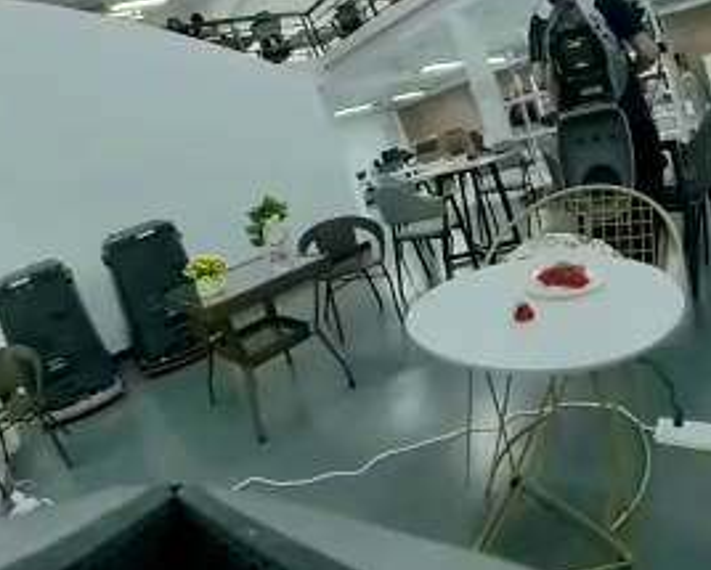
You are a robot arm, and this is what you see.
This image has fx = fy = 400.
So is pixel column 94, row 115 further from the camera than 6 metres, would you say? Return a boolean.
false
What's the camera depth reading for pixel column 160, row 425?
I'd estimate 1.93 metres.
Measure pixel column 181, row 1 to pixel column 94, row 115, straight line.
roughly 4.35 metres
At what distance from the camera does pixel column 181, row 1 appear?
Maybe 5.45 metres.
pixel column 375, row 25 vs pixel column 356, row 221, which is further away
Pixel column 375, row 25 is deeper.
